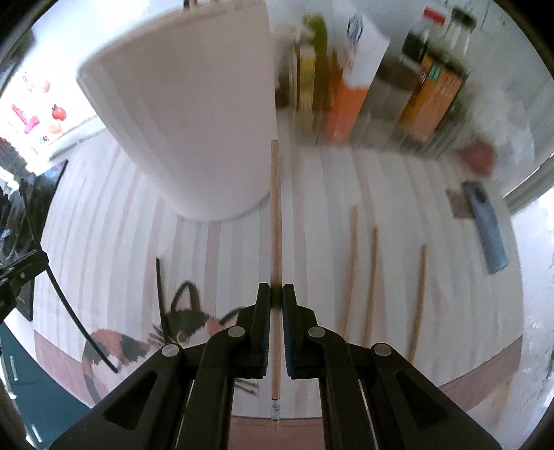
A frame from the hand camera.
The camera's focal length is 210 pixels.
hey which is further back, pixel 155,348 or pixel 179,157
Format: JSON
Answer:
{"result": "pixel 155,348"}
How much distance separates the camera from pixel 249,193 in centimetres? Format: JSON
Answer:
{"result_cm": 21.4}
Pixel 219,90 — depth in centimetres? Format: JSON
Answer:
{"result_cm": 10.1}
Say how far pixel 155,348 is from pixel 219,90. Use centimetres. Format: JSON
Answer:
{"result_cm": 25.6}
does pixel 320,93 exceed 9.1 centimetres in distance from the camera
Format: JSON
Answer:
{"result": true}
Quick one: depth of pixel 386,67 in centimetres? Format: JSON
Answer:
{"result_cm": 16.4}
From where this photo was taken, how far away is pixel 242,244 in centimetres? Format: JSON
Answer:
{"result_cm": 23.0}
